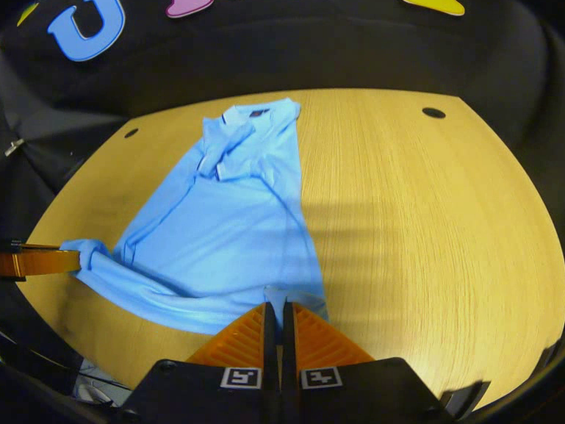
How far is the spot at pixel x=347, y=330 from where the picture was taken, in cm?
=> 17.3cm.
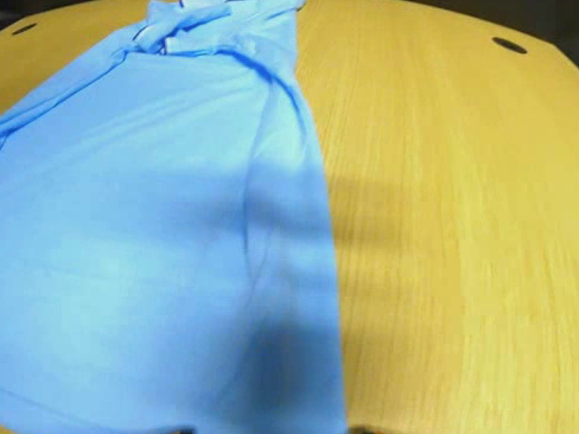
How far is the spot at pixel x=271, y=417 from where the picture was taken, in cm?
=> 12.3cm.
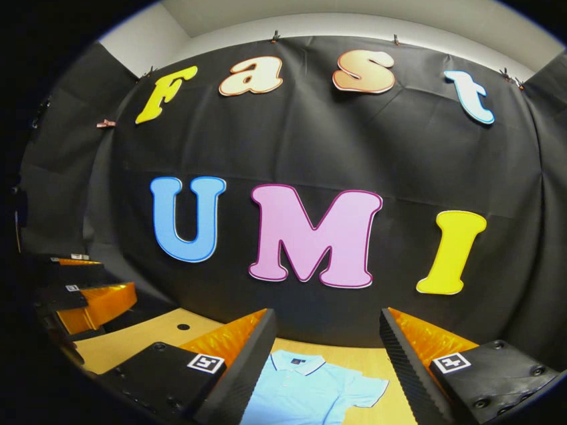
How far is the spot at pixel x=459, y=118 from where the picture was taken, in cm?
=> 43.1cm.
